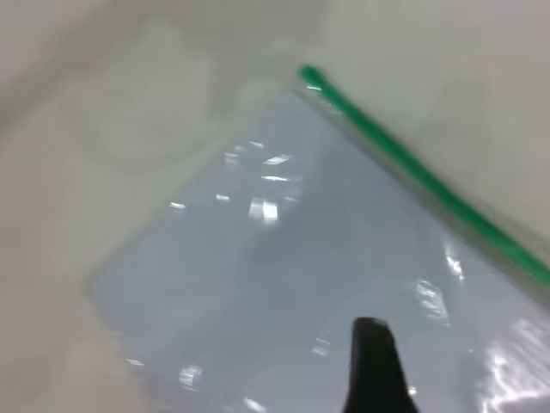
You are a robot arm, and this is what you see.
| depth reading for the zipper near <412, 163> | 32.8 cm |
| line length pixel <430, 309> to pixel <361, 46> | 18.6 cm |
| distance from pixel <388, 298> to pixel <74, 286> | 24.5 cm |
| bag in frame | yes |
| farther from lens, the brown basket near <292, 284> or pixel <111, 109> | brown basket not visible |
